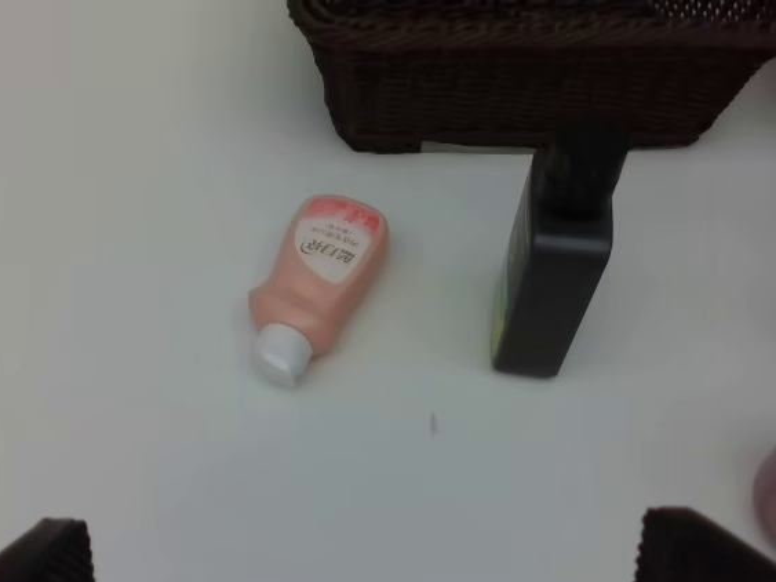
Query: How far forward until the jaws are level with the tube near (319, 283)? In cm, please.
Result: 30.1 centimeters
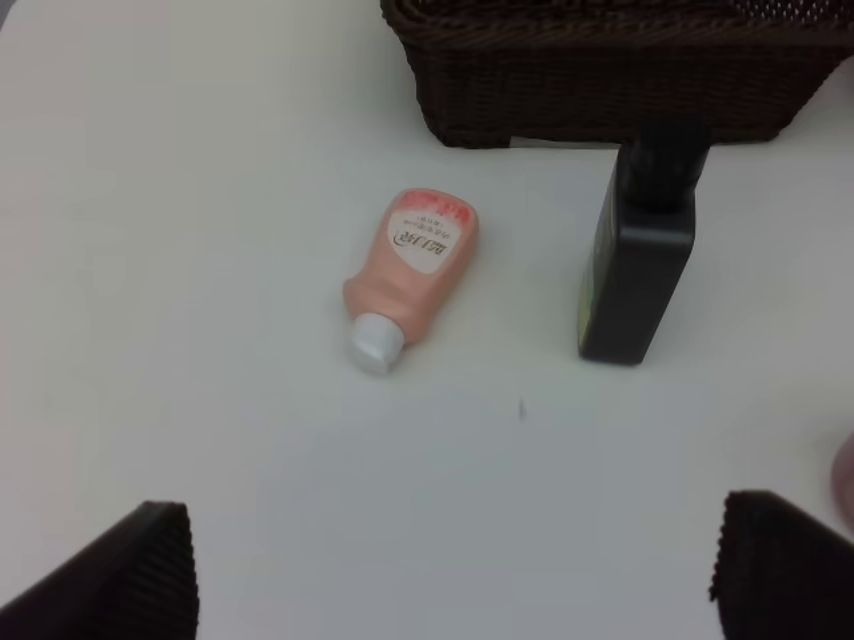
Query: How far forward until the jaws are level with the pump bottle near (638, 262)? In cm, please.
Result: 23.6 centimeters
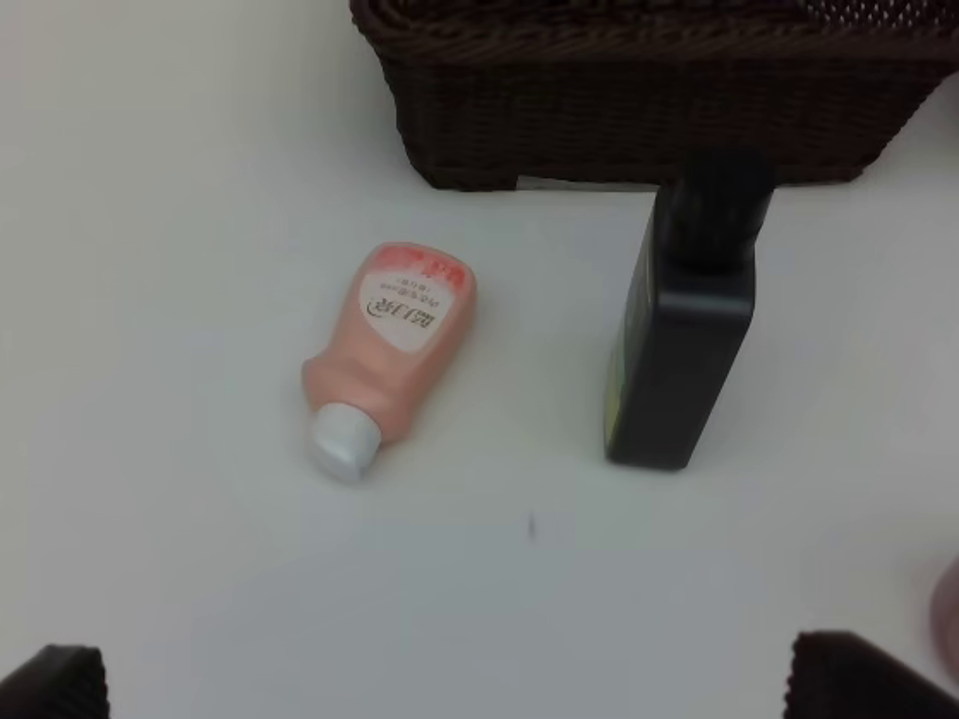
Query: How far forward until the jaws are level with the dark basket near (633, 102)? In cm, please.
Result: 39.2 centimeters
